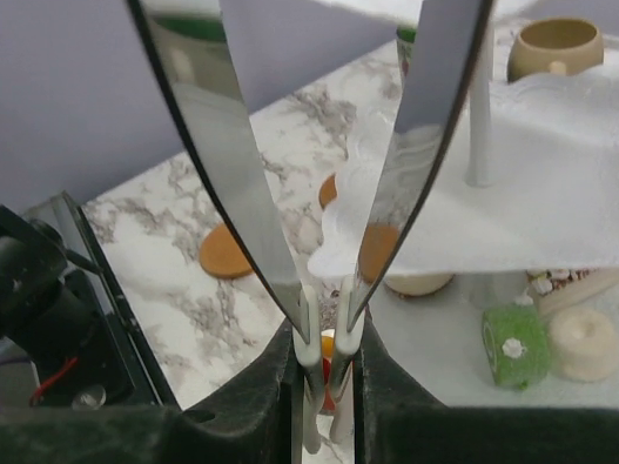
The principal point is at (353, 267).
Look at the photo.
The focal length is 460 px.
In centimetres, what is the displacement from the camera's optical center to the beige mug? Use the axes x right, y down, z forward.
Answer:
(25.5, -25.4, 51.7)
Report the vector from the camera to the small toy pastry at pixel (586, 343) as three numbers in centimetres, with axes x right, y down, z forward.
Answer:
(16.4, 5.3, 32.2)
